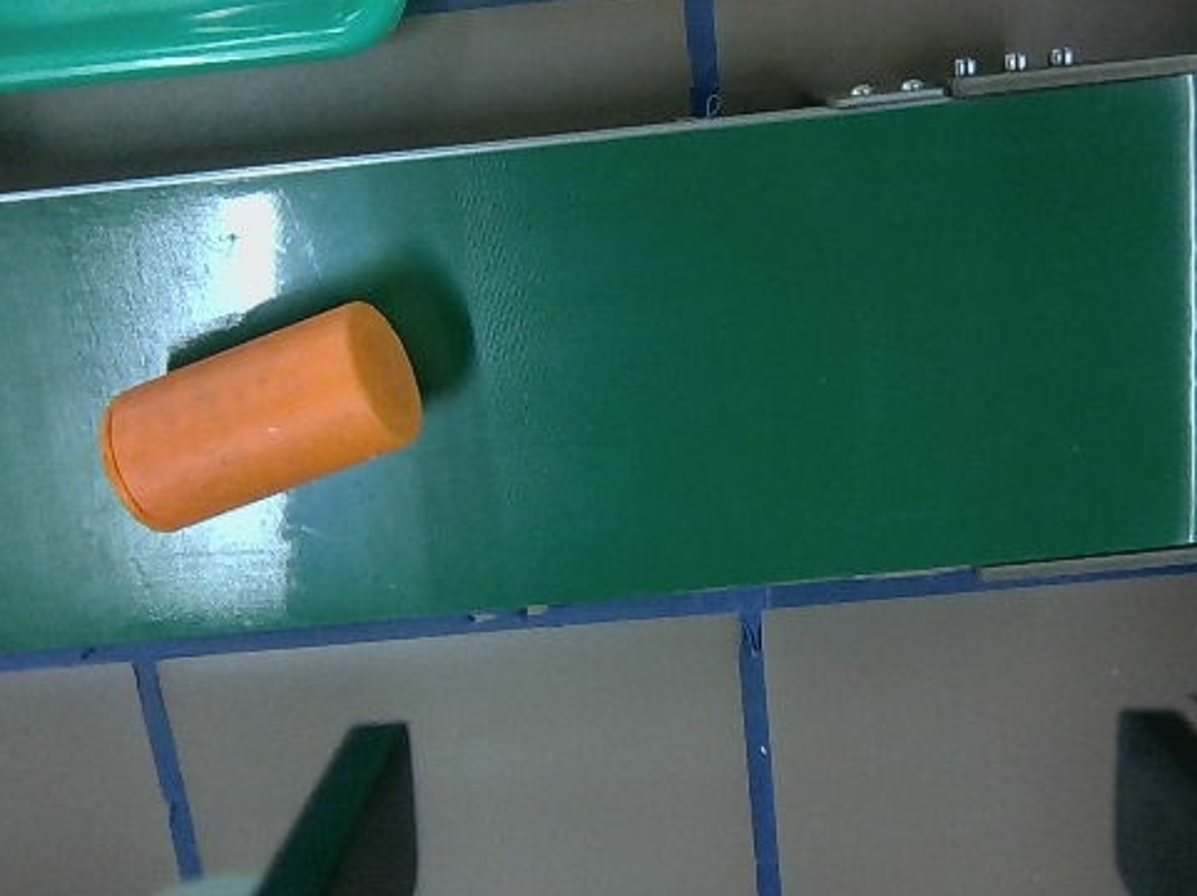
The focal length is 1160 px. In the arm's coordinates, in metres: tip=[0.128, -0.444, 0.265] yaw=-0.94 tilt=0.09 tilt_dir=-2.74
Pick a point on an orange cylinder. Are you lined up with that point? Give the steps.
Orange cylinder: pixel (260, 419)
Going straight down, the gripper lands at: (724, 383)
Offset right in the image: about -0.138 m
Offset up in the image: about -0.004 m
Image right, in the arm's axes = (cos(yaw), sin(yaw)) = (cos(-0.94), sin(-0.94)) = (0.590, -0.808)
Image up, in the arm's axes = (-sin(yaw), cos(yaw)) = (0.808, 0.590)
Move = offset right * image right + offset up * image up = -0.138 * (0.590, -0.808) + (-0.004) * (0.808, 0.590) = (-0.085, 0.109) m
Target = tip + move = (0.128, -0.444) + (-0.085, 0.109) = (0.043, -0.335) m
Distance to move = sqrt((-0.085)^2 + 0.109^2) = 0.138 m
Lined up (within 0.02 m)? 0.138 >= 0.02, so no
